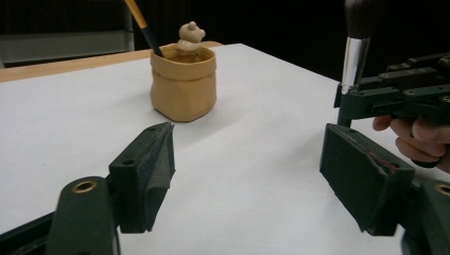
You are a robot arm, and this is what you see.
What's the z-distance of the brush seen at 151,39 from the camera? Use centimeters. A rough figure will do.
24 cm.

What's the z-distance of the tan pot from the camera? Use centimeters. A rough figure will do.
26 cm.

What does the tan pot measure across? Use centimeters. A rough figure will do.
7 cm.

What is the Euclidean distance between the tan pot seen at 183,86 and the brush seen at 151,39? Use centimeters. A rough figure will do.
6 cm.

